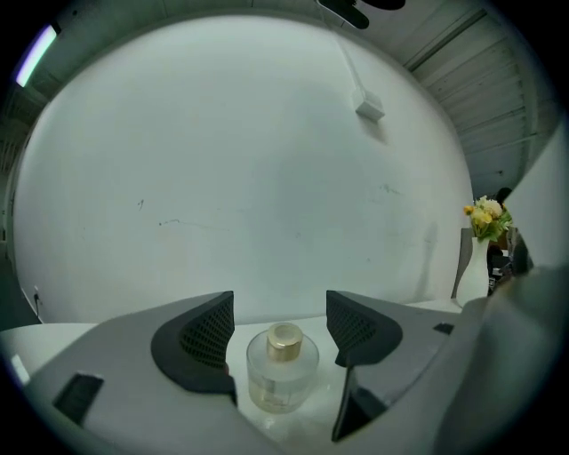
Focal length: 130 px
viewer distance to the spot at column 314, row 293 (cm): 25
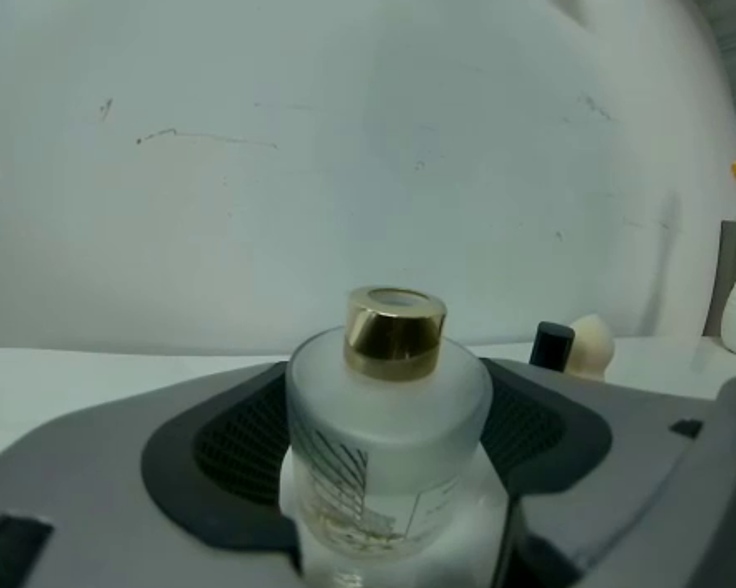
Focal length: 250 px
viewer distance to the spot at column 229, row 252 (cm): 19
